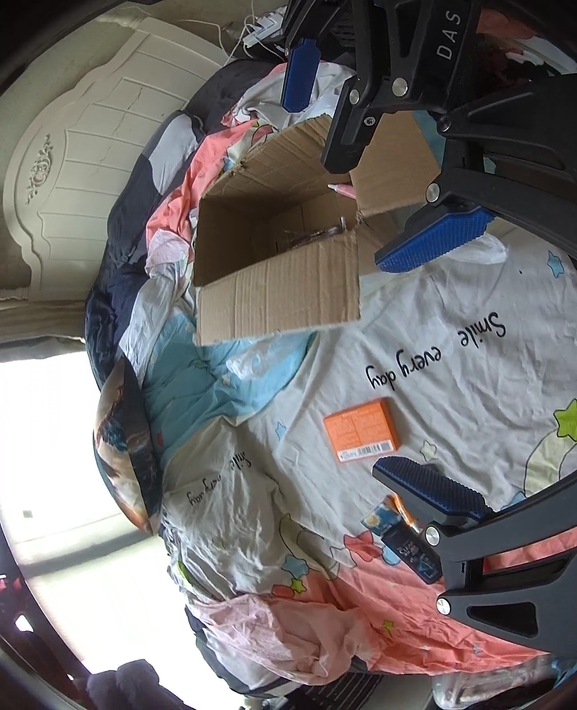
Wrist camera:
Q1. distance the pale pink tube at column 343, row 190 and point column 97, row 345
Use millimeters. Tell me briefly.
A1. About 765 millimetres apart.

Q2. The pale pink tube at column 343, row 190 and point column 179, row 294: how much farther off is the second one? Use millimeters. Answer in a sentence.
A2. Depth difference is 274 millimetres.

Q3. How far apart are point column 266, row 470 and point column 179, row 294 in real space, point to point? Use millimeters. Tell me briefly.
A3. About 467 millimetres apart.

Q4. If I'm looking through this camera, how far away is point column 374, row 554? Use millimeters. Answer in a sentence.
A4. It's 389 millimetres away.

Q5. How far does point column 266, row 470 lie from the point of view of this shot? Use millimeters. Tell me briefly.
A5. Roughly 513 millimetres.

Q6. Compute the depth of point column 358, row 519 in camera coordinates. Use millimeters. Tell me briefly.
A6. 407 millimetres from the camera.

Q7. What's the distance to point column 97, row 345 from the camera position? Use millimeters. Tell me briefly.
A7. About 644 millimetres.

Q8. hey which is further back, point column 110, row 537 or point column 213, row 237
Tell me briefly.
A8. Looks like point column 110, row 537.

